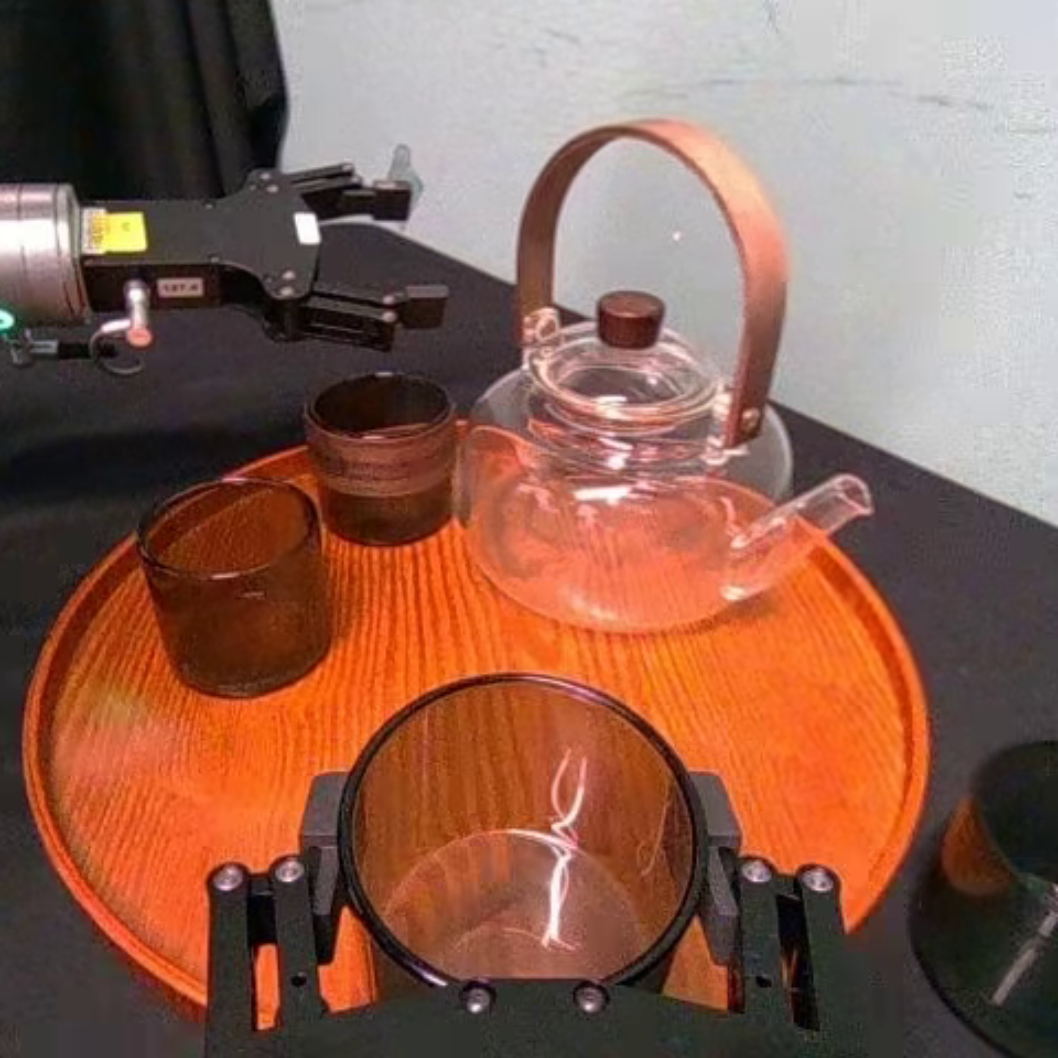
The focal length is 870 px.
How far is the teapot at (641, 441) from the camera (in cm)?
34.1
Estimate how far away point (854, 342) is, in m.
0.50
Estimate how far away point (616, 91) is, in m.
0.58
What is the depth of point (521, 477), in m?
0.35
